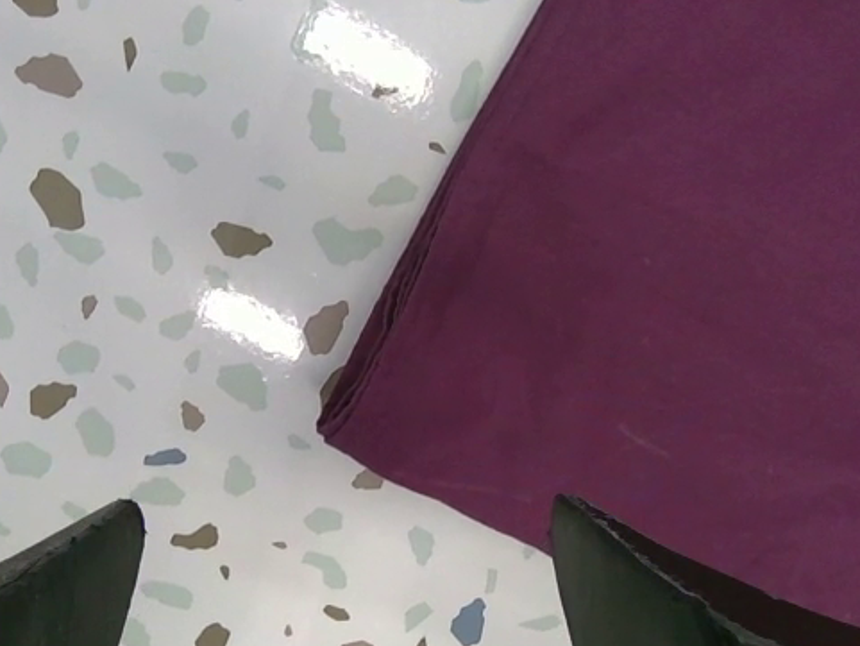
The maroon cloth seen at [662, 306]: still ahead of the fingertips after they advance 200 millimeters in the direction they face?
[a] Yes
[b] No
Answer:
[b]
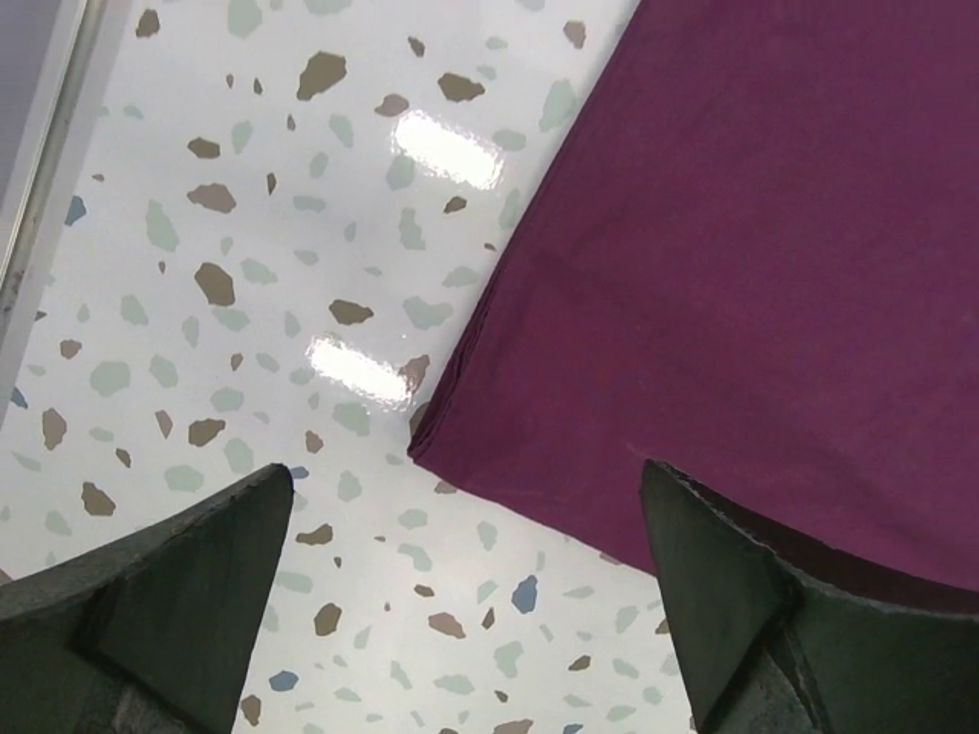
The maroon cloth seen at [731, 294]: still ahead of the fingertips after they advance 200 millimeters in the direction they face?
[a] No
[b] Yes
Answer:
[a]
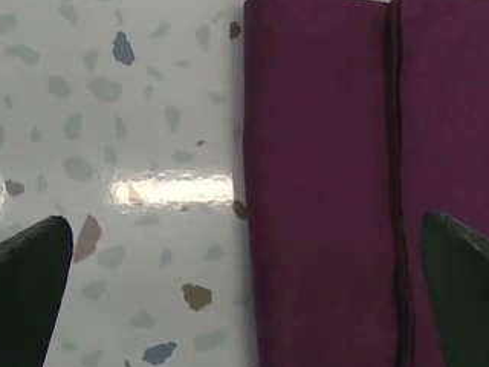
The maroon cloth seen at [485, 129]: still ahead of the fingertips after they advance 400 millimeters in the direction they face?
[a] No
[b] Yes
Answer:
[a]
